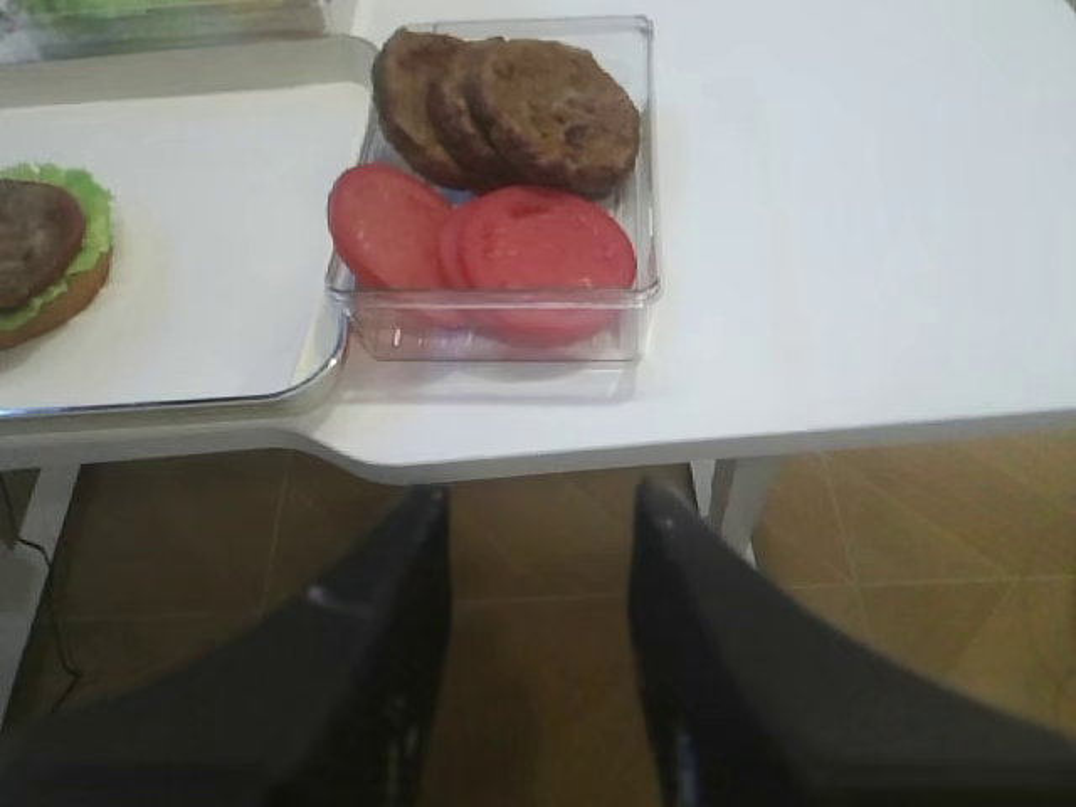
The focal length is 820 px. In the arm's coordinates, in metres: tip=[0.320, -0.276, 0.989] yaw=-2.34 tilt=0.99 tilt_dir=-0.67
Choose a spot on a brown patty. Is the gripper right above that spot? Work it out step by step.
Brown patty: pixel (555, 113)
Where the gripper would land: (614, 760)
Offset right in the picture ≈ -0.012 m
Offset up in the picture ≈ 0.277 m
Picture right, in the arm's axes = (cos(yaw), sin(yaw)) = (cos(-2.34), sin(-2.34)) = (-0.696, -0.718)
Picture up, in the arm's axes = (-sin(yaw), cos(yaw)) = (0.718, -0.696)
Move = offset right · picture right + offset up · picture up = -0.012 · (-0.696, -0.718) + 0.277 · (0.718, -0.696) = (0.207, -0.184) m
New position = tip + move = (0.320, -0.276) + (0.207, -0.184) = (0.527, -0.460) m
Distance to move = √(0.207² + (-0.184)²) = 0.277 m
Lined up (within 0.02 m)? 0.277 ≥ 0.02, so no
